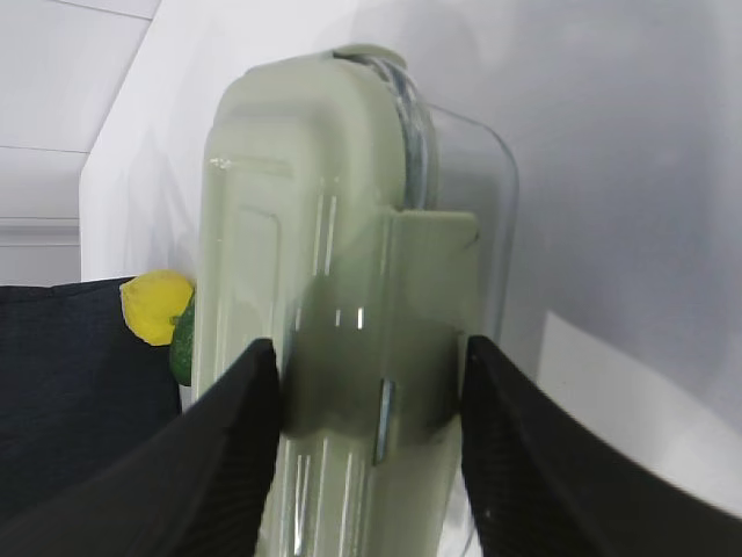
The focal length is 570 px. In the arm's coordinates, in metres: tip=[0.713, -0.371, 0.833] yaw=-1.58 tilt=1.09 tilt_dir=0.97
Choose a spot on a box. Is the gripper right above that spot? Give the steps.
Box: at (348, 303)
Spot straight below the gripper: (368, 377)
Offset right in the image ≈ 0.016 m, ignoring height (the point only appears left of the landing spot because of the viewpoint)
Offset up in the image ≈ 0.016 m
Image right, in the arm's axes = (cos(yaw), sin(yaw)) = (cos(-1.58), sin(-1.58)) = (-0.009, -1.000)
Image up, in the arm's axes = (-sin(yaw), cos(yaw)) = (1.000, -0.009)
Move = offset right * image right + offset up * image up = 0.016 * (-0.009, -1.000) + 0.016 * (1.000, -0.009) = (0.016, -0.016) m
Goal = tip + move = (0.713, -0.371) + (0.016, -0.016) = (0.729, -0.387) m
Distance to move = sqrt(0.016^2 + (-0.016)^2) = 0.023 m
Lined up (within 0.02 m)? 0.023 >= 0.02, so no
